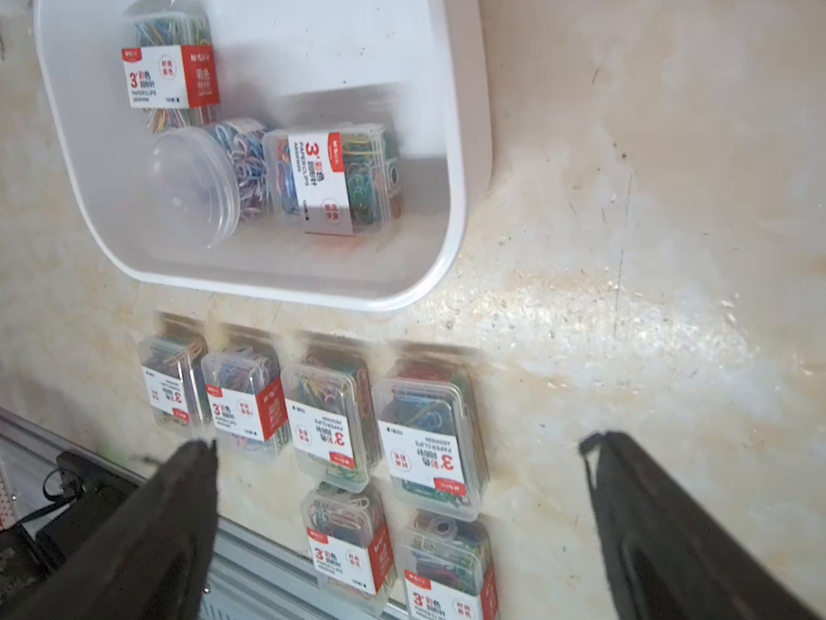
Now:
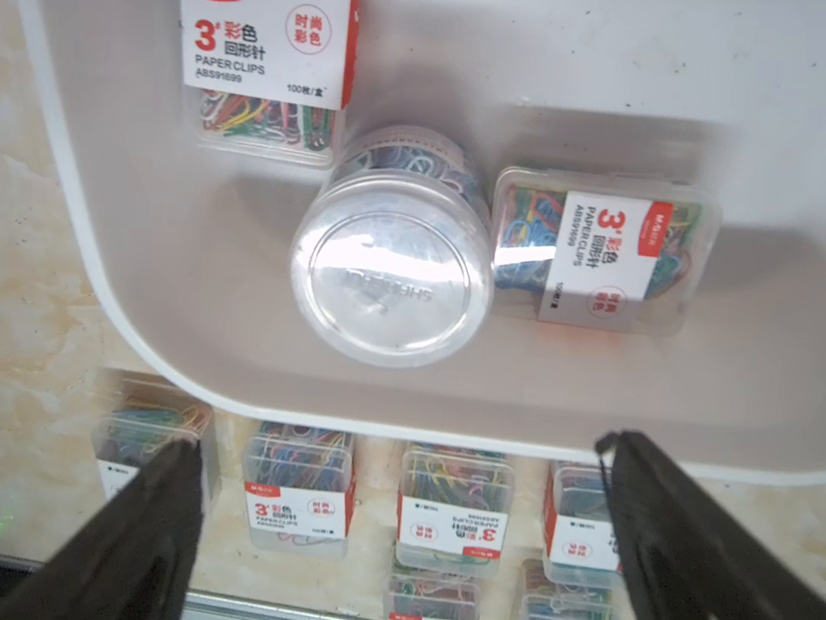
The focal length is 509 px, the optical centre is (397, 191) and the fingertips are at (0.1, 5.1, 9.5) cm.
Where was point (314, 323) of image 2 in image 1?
[161, 219]
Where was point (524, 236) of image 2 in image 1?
[280, 170]
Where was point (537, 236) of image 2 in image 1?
[285, 168]
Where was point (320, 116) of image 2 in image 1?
[182, 113]
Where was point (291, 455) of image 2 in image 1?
[228, 363]
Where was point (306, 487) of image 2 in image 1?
[236, 389]
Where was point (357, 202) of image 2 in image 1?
[167, 145]
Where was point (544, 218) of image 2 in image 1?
[284, 155]
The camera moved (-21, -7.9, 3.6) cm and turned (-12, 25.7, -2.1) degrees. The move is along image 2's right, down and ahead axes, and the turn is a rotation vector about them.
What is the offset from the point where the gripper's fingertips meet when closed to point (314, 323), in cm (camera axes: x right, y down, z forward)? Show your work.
Same point in image 1: (161, 219)
Lens distortion: small
Corrected for the turn = (161, 219) rotated by (12, -25.7, 2.1) degrees = (-230, 80)
Shift in x = -230 - 314 = -544 px
Pixels from centre = -230 - 397 = -627 px
Depth = (focal length · move right - pixels from centre · move ahead) / shift = (509 · (-21) - (-627) · 3.6) / (-544) = (-10689 - (-2257.2)) / (-544) = -8431.8 / (-544) = 15.5 cm
Right of the camera ≈ -2.5 cm
Down from the camera ≈ 3.7 cm
From the fingertips = (right, down, depth) - fingertips = (-2.5, 3.7, 15.5) - (0.1, 5.1, 9.5) = (-2.6, -1.4, 6.0) cm
Between the fingers? no
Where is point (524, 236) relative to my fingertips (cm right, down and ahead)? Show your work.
Same point in image 1: (280, 170)
Lens distortion: small
Corrected for the turn = (280, 170) rotated by (12, -25.7, 2.1) degrees = (-18, 28)
Shift in x = -18 - 524 = -542 px
Pixels from centre = -18 - 397 = -415 px
Depth = (focal length · move right - pixels from centre · move ahead) / shift = (509 · (-21) - (-415) · 3.6) / (-542) = (-10689 - (-1494)) / (-542) = -9195 / (-542) = 17.0 cm
Right of the camera = (x - centre x) · depth / focal length = (524 - 397) · 17.0 / 509 = 4.2 cm
Down from the camera = (y - centre y) · depth / focal length = (236 - 191) · 17.0 / 509 = 1.5 cm
From the fingertips = (right, down, depth) - fingertips = (4.2, 1.5, 17.0) - (0.1, 5.1, 9.5) = (4.1, -3.6, 7.5) cm
Between the fingers? no
